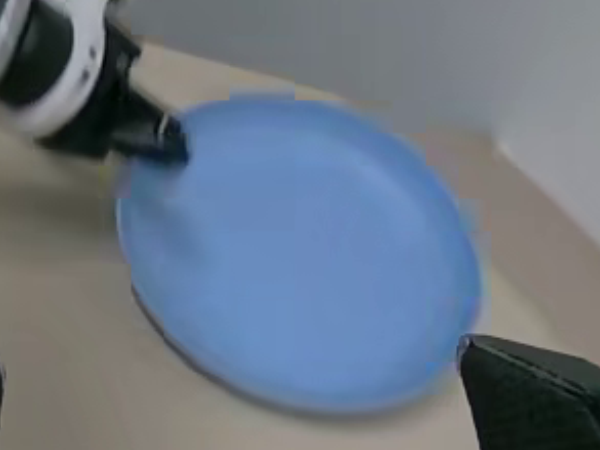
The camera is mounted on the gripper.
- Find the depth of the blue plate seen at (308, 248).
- ~17.9 in
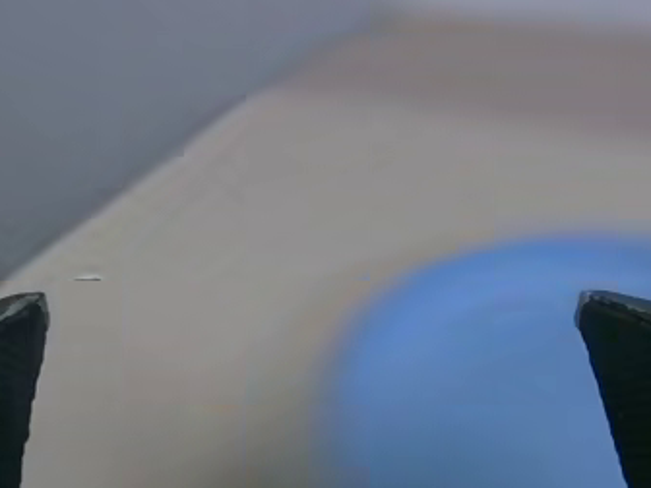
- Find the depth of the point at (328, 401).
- ~10.3 in
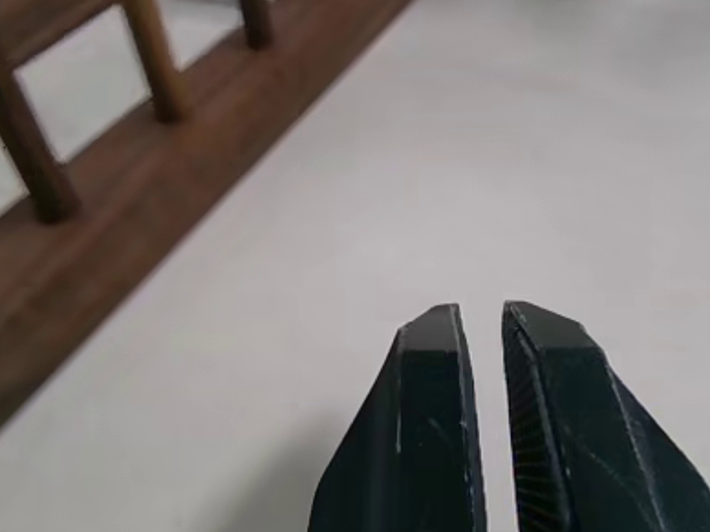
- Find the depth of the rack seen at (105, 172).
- ~6.6 in
